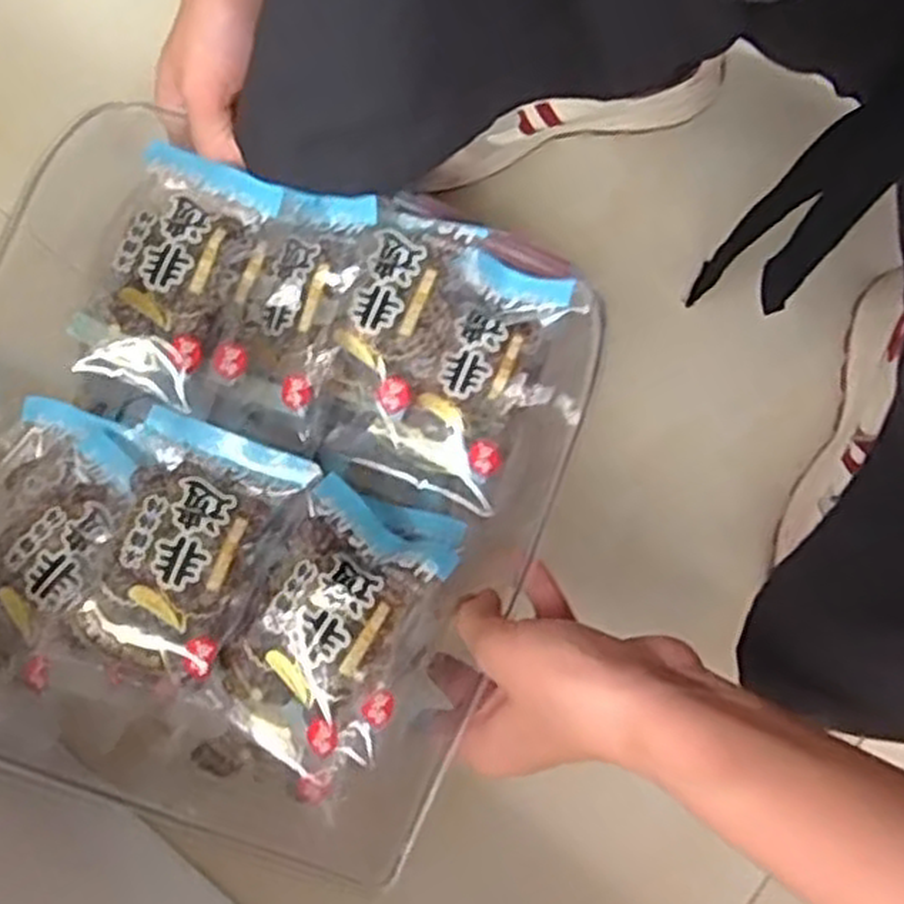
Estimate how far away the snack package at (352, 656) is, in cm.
37.8
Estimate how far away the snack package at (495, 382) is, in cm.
41.9
